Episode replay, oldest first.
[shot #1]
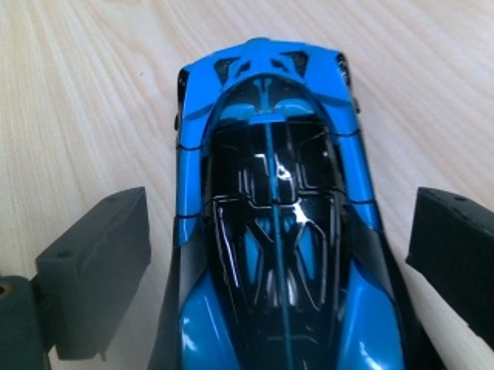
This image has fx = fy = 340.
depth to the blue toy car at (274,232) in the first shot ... 0.077 m
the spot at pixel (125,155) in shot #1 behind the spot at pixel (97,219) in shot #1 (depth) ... 0.070 m
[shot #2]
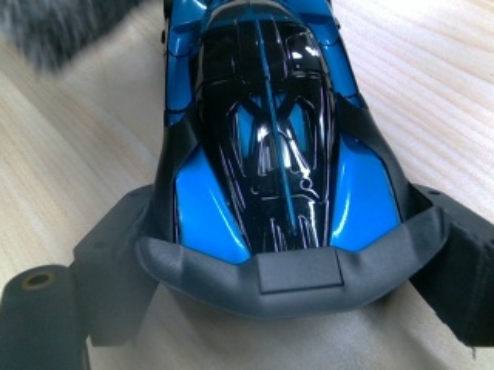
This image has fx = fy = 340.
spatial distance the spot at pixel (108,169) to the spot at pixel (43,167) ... 0.024 m
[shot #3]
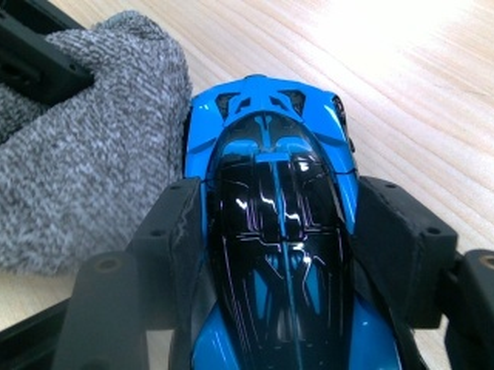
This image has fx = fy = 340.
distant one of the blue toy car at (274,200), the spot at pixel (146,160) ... the spot at pixel (146,160)
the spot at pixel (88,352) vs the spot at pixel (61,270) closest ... the spot at pixel (88,352)
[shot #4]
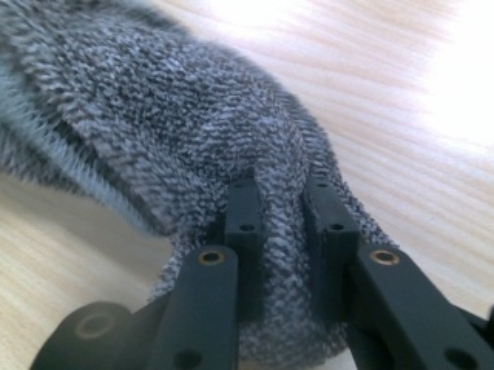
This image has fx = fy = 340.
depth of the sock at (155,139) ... 0.095 m
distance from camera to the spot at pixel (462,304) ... 0.123 m
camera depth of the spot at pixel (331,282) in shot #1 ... 0.072 m
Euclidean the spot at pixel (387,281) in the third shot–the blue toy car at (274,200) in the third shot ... 0.033 m
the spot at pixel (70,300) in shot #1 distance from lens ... 0.063 m
